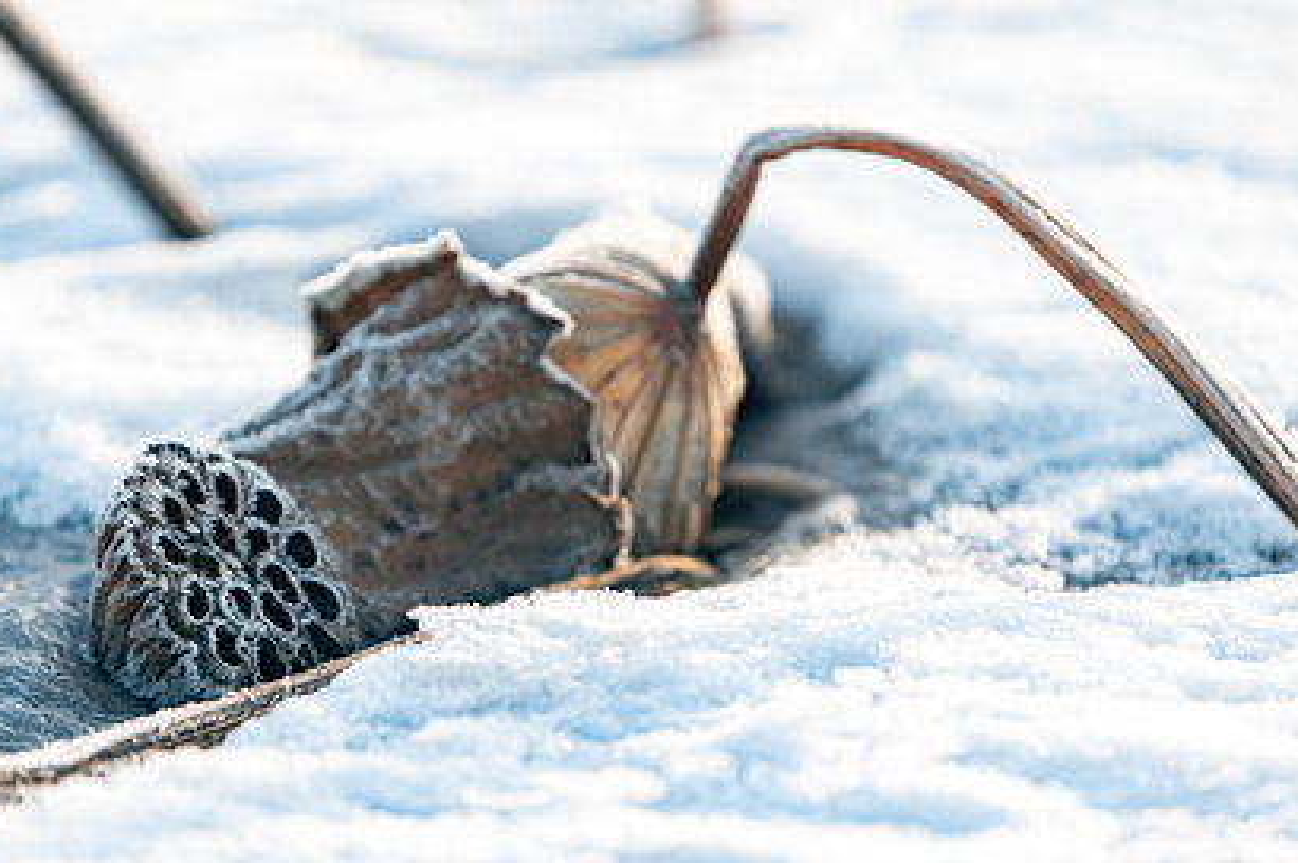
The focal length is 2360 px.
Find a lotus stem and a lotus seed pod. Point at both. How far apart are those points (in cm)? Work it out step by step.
Lotus stem: pixel (1102, 293), depth ≈ 53.6 cm
Lotus seed pod: pixel (360, 490), depth ≈ 53.9 cm
Offset across the image ≈ 17.5 cm
Depth offset = 53.9 - 53.6 = 0.3 cm
Distance = sqrt(offset across the image^2 + depth offset^2) = sqrt(17.5^2 + 0.3^2) = 17.5 cm
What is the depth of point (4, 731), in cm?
47.9
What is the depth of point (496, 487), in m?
0.553
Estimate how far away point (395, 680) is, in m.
0.455
